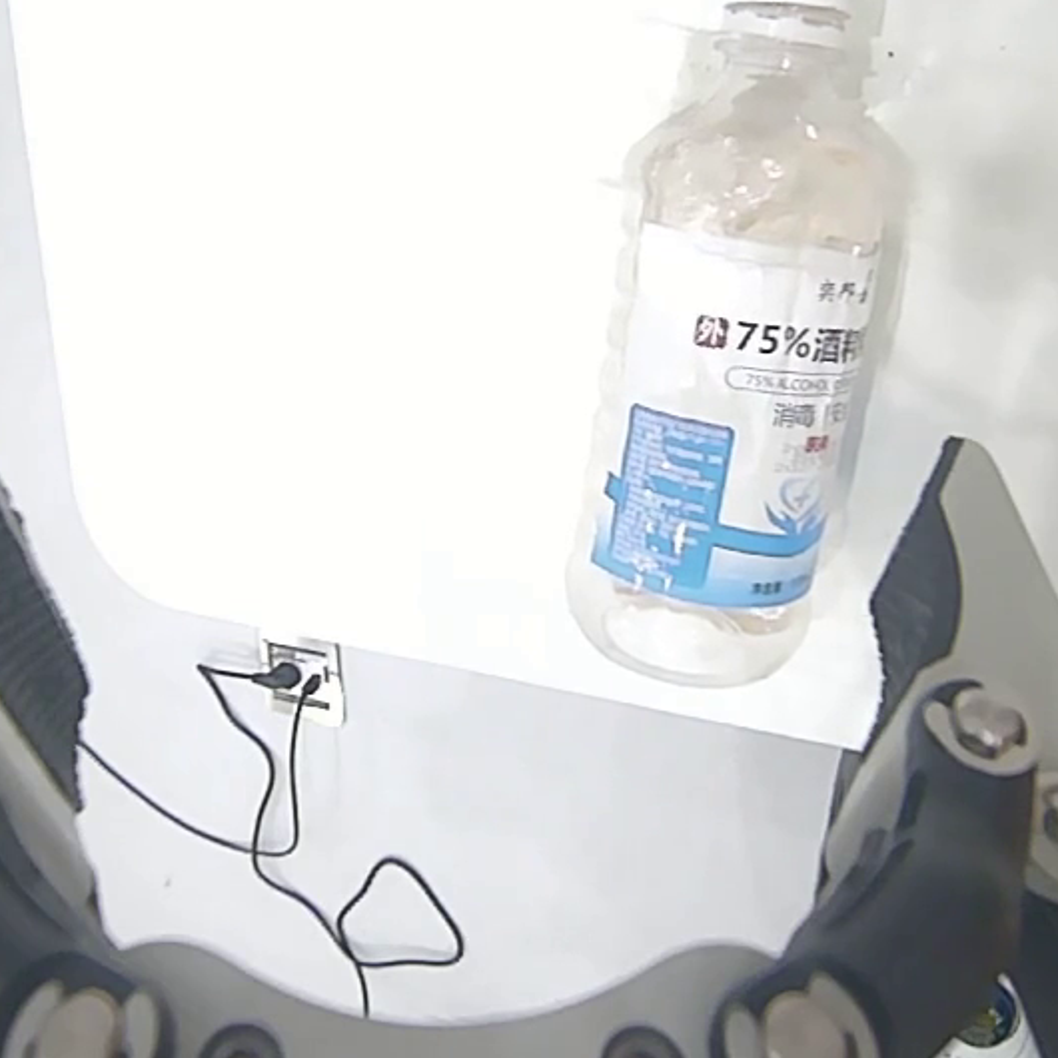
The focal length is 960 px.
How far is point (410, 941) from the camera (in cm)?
117.8
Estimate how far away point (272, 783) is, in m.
1.210
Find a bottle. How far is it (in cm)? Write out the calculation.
Pixel: (765, 196)
Edges: (619, 297), (865, 338)
Size in the image = √((865 − 619)² + (338 − 297)²) = 249 px
Physical size ≈ 5.8 cm
Distance = focal length × physical size ÷ size in the image = 960 × 5.8 ÷ 249 = 22.4 cm
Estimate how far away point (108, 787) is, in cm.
134.7
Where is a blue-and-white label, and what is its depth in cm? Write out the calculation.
Pixel: (747, 344)
Edges: (704, 602), (759, 245)
Size in the image = √((759 − 704)² + (602 − 245)²) = 361 px
Physical size ≈ 8.7 cm
Distance = focal length × physical size ÷ size in the image = 960 × 8.7 ÷ 361 = 23.1 cm
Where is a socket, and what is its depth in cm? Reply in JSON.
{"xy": [320, 701], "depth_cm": 114.3}
